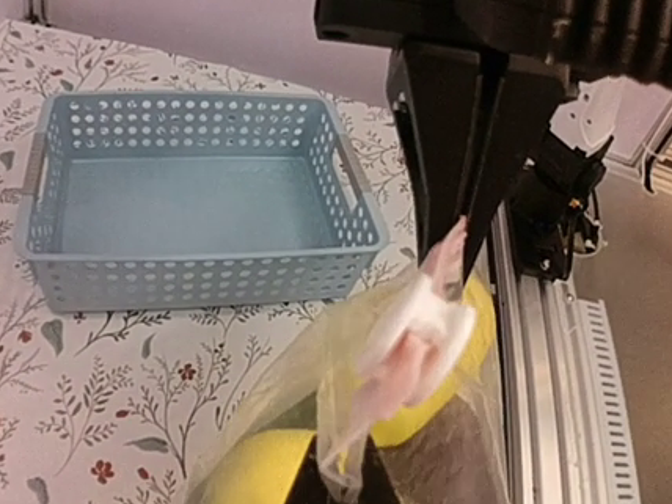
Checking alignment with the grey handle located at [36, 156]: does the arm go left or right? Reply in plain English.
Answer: The lateral correction needed for the grey handle located at [36, 156] is to the left.
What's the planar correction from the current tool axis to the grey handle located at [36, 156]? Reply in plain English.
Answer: In the end effector's frame, pointing the fingers straight at the grey handle located at [36, 156] calls for a shift of 25.7 cm to the left and 6.3 cm down.
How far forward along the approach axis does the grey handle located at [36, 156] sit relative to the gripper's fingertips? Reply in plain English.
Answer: The approach depth from the fingertips to the grey handle located at [36, 156] is about 31.0 cm.
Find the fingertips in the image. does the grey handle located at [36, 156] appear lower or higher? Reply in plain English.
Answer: In the image, the grey handle located at [36, 156] appears higher than the fingertips.
